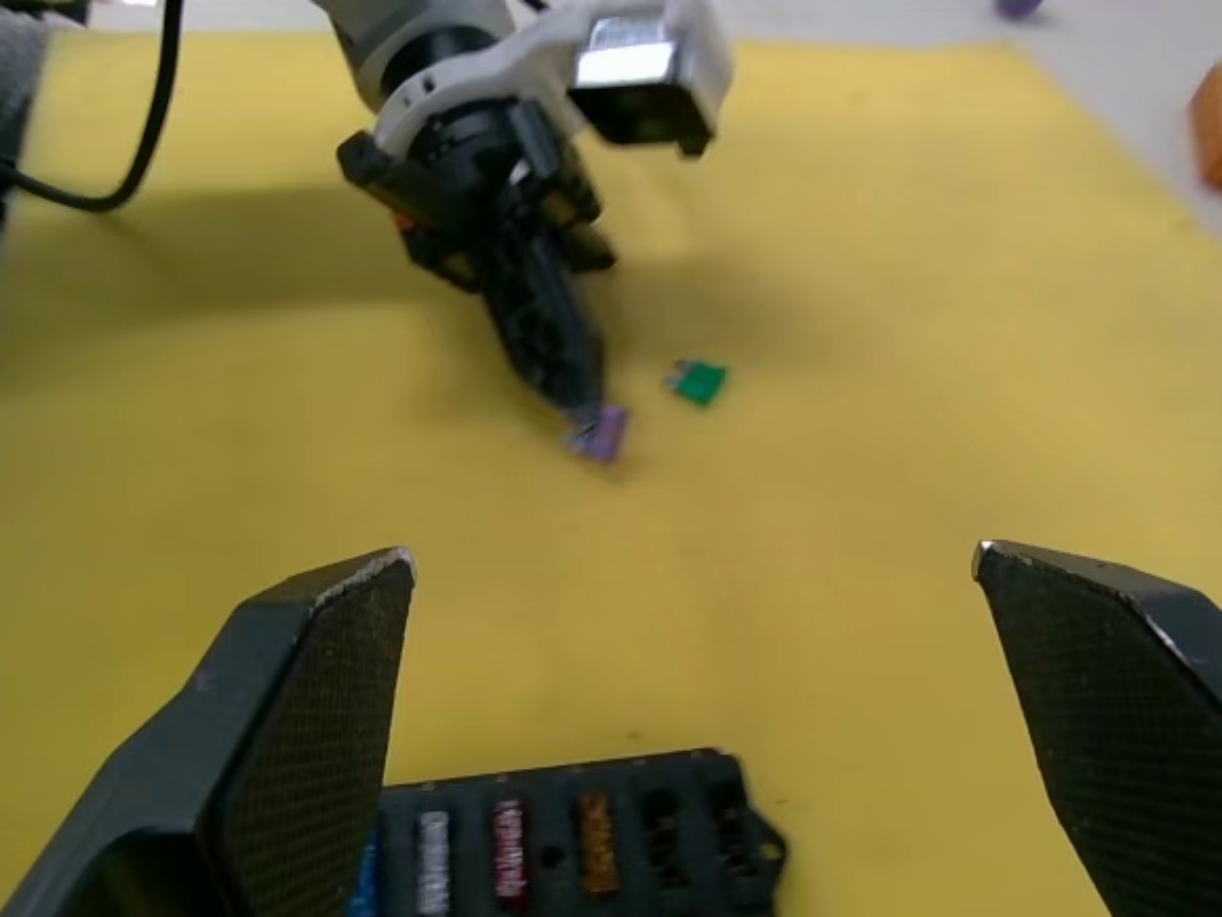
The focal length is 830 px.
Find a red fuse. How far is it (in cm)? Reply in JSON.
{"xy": [508, 812], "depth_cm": 17.3}
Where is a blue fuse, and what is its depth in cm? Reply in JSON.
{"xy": [367, 915], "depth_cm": 15.8}
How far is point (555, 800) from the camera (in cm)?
17.9
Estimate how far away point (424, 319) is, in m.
0.30
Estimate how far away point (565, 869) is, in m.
0.17
